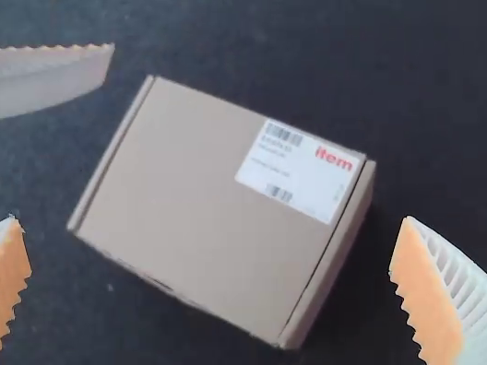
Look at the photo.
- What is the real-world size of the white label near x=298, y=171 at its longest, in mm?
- 67 millimetres
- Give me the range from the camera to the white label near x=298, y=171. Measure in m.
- 0.308 metres
